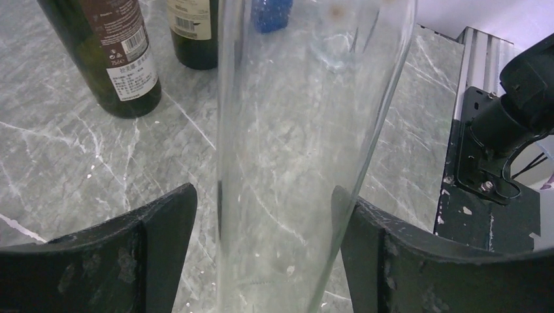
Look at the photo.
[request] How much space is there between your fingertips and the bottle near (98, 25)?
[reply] Distance is 8.1 inches.
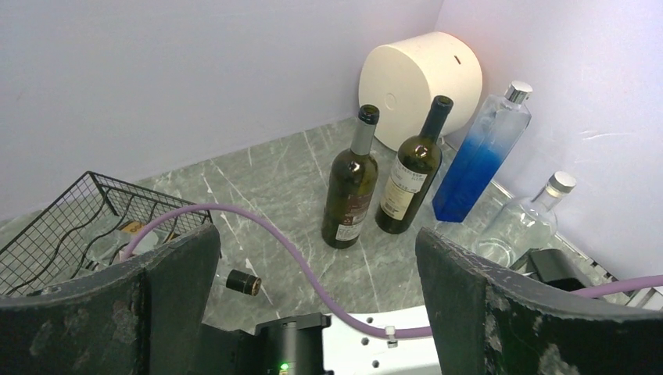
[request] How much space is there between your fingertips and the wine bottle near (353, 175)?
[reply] Distance is 14.2 inches.
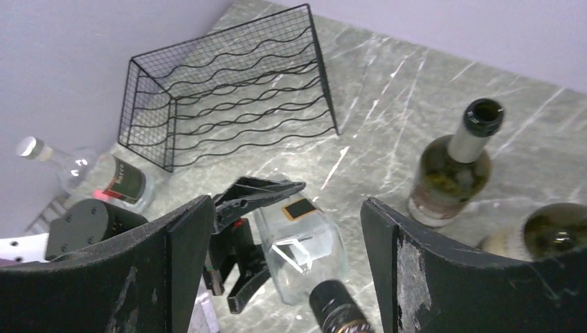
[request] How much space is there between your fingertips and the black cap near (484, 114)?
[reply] Distance is 7.5 inches.
